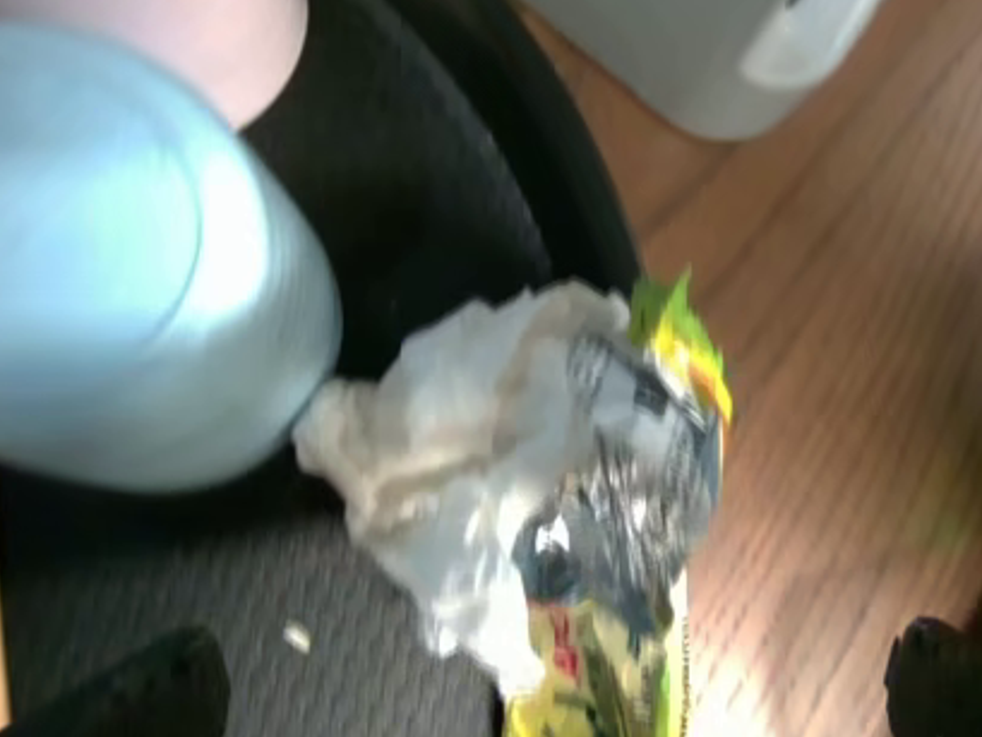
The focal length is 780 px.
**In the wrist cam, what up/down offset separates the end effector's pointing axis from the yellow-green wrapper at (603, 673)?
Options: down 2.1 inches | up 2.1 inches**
down 2.1 inches

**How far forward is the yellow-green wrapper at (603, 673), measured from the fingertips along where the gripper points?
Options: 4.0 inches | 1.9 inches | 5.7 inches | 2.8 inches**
1.9 inches

